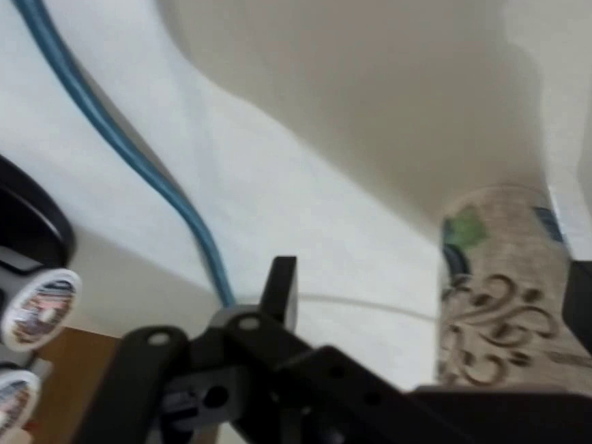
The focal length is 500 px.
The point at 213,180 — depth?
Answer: Around 27.7 cm
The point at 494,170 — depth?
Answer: Around 24.3 cm
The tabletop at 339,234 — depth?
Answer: Around 30.0 cm
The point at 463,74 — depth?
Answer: Around 20.3 cm
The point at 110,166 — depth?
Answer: Around 28.2 cm
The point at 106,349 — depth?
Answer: Around 44.7 cm
